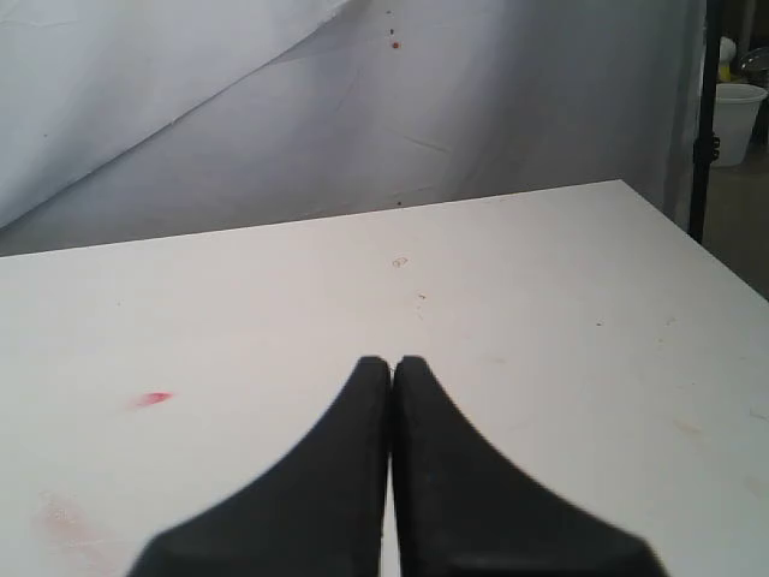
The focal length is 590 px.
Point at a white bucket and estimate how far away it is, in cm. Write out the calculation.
Pixel: (738, 101)
Endpoints: (735, 164), (742, 84)
Size in pixels = √((742 - 735)² + (164 - 84)²) = 80 px
Real size ≈ 33.8 cm
Depth = focal length × real size / size in pixels = 590 × 33.8 / 80 = 249.3 cm
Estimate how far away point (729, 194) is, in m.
2.287
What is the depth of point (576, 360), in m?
0.431
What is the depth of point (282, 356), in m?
0.471
